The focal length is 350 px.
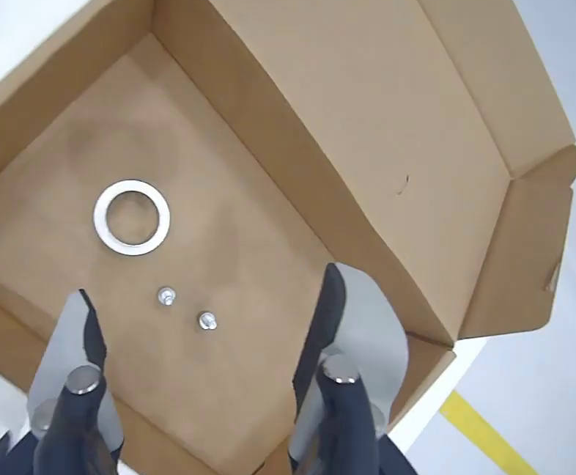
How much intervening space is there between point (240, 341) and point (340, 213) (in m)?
0.126

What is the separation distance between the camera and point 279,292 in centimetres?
28.8

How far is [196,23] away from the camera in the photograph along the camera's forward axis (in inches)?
7.76

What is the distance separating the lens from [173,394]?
9.99 inches

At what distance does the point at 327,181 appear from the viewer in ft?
0.783

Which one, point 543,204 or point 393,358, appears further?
point 543,204

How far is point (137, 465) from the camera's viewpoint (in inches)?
7.78

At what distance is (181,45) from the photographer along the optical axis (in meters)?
0.219

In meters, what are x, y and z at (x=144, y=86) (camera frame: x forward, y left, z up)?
(0.229, 0.096, 0.102)

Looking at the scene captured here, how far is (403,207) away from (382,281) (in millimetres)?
61

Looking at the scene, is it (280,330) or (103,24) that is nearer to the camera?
(103,24)

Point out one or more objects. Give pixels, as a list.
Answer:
- white ring [131,215]

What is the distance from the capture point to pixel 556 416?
1578mm

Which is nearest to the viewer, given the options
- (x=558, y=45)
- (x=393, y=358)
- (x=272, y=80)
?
(x=393, y=358)

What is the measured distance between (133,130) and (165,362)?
0.560 ft

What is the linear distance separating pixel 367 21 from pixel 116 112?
185mm

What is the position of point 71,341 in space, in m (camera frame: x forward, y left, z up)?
(0.086, 0.059, -0.029)

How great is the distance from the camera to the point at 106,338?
0.230 meters
